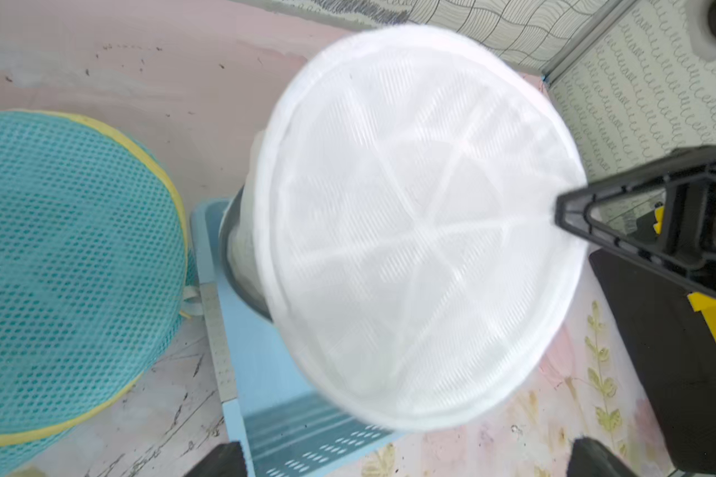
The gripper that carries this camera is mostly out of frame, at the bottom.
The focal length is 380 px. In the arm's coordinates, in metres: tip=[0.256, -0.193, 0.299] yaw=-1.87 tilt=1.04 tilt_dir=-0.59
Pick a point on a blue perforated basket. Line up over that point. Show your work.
Blue perforated basket: pixel (34, 235)
Going straight down, the gripper lands at: (257, 470)
Error right in the image: about -0.157 m
Error up in the image: about 0.110 m
Image right, in the arm's axes = (cos(yaw), sin(yaw)) = (cos(-1.87), sin(-1.87)) = (-0.295, -0.956)
Image up, in the arm's axes = (-sin(yaw), cos(yaw)) = (0.956, -0.295)
Move = error right * image right + error up * image up = -0.157 * (-0.295, -0.956) + 0.110 * (0.956, -0.295) = (0.151, 0.118) m
Goal = tip + move = (0.256, -0.193) + (0.151, 0.118) = (0.407, -0.075) m
Length of the move = sqrt(0.151^2 + 0.118^2) = 0.192 m
Lined up before moving (within 0.02 m)? 0.192 >= 0.02, so no
